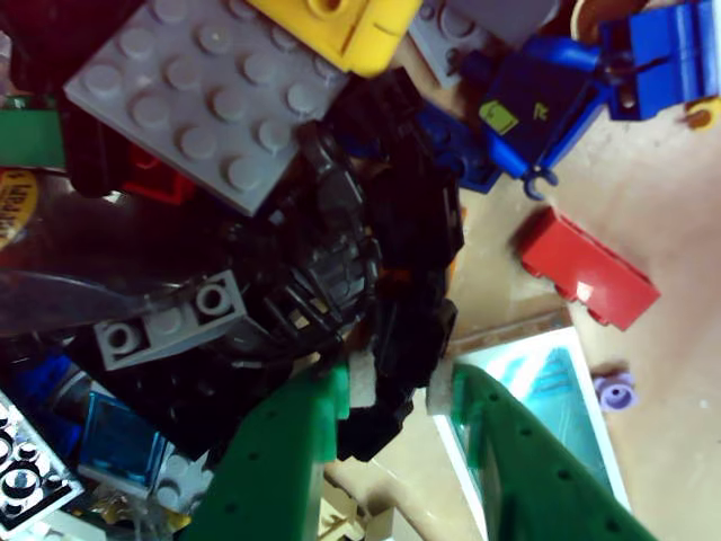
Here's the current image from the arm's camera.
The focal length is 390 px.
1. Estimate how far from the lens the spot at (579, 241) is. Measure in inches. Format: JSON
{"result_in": 5.0}
